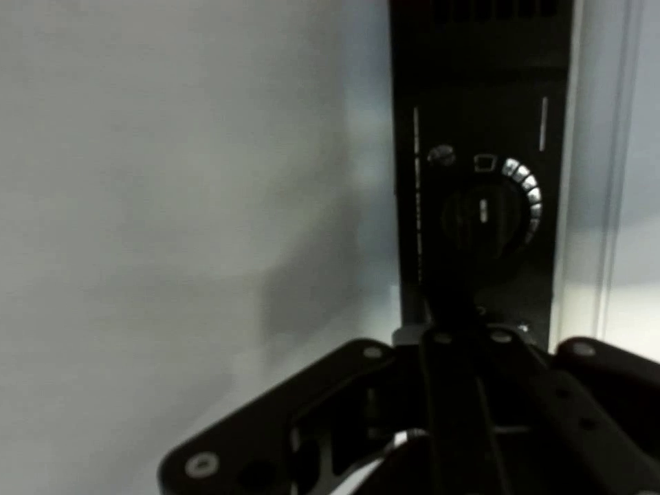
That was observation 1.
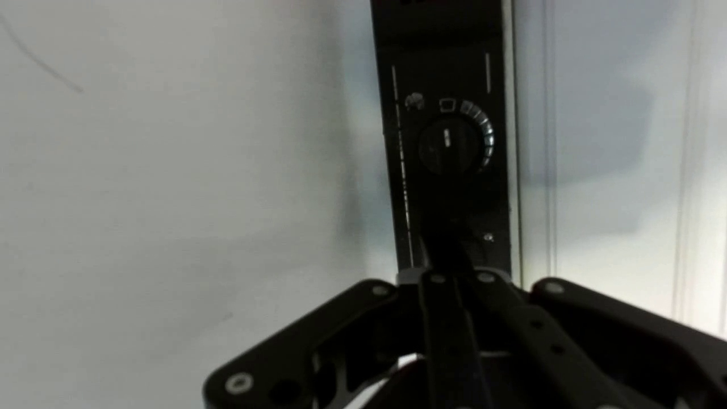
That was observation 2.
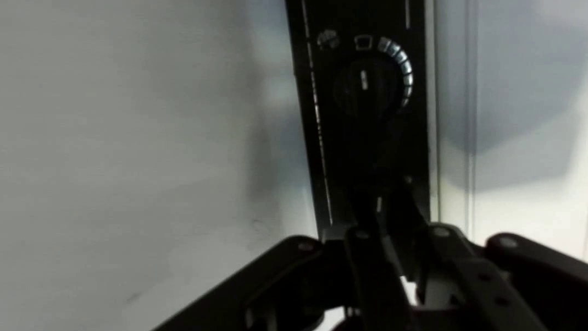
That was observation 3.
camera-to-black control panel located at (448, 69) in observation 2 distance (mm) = 165
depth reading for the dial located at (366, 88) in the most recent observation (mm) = 151
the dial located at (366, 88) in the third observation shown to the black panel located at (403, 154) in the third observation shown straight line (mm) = 32
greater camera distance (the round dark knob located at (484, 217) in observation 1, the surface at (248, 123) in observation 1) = round dark knob located at (484, 217) in observation 1
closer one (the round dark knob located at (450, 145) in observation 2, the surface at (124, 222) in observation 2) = surface at (124, 222) in observation 2
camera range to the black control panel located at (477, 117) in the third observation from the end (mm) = 145
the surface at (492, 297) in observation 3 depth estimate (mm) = 89
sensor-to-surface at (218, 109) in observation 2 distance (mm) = 122
